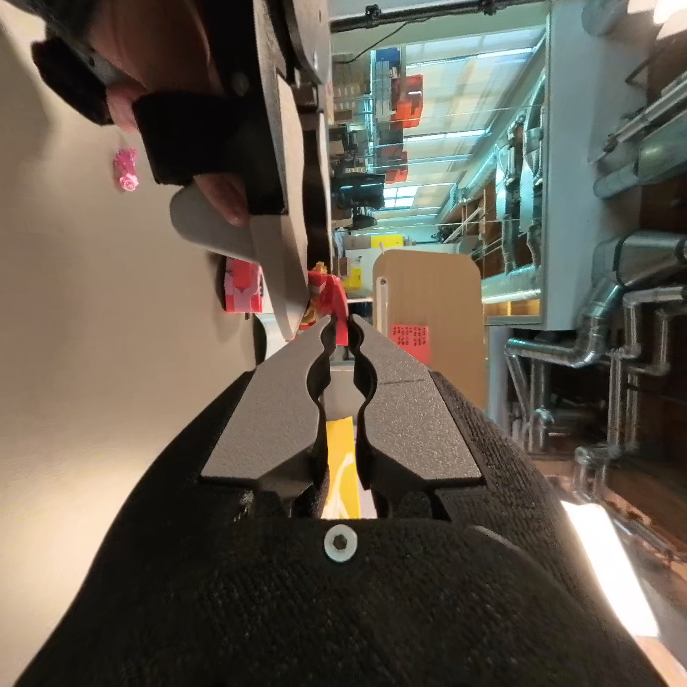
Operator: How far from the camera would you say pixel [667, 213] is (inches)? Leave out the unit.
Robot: 98.6
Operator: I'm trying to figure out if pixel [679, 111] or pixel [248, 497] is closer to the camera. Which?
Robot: pixel [248, 497]
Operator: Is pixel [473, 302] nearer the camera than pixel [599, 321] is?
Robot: Yes
